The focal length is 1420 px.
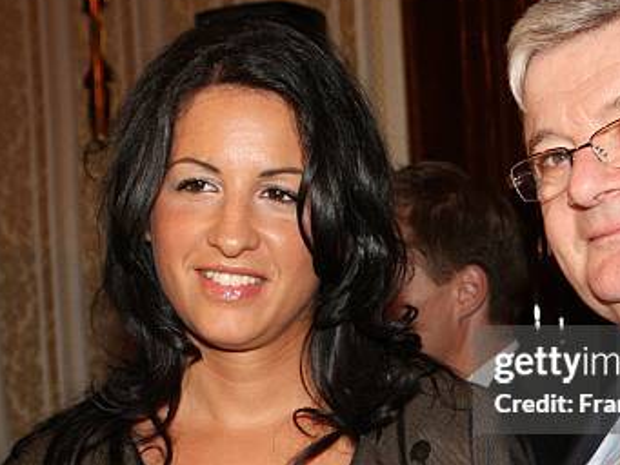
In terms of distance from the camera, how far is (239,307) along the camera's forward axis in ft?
7.06

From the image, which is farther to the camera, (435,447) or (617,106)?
(435,447)

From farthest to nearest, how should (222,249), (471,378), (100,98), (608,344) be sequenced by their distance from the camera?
(100,98), (471,378), (608,344), (222,249)

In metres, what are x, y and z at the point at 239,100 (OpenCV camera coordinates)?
(-0.11, -0.20, 2.23)

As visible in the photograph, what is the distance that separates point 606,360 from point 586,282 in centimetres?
67

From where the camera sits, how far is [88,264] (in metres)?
5.65

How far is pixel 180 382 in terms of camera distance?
2.36 meters

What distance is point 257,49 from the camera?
2.29m

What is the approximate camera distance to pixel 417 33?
4.82 meters

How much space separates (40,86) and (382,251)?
3.71 m

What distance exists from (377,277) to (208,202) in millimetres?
335

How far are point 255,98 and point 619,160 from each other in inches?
26.1

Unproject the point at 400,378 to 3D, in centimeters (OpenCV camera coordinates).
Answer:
(15, 24, 231)

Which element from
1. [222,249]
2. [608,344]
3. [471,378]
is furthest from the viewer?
[471,378]

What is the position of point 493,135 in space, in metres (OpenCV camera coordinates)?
(0.61, -0.32, 4.71)

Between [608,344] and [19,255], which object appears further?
[19,255]

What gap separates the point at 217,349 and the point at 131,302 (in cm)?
18

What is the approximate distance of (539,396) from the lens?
96.0 inches

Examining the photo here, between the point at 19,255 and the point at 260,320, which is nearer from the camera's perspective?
the point at 260,320

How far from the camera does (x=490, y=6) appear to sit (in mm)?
4698

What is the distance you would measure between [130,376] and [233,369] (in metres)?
0.19

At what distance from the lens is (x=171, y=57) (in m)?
2.35

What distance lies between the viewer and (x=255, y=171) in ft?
7.07
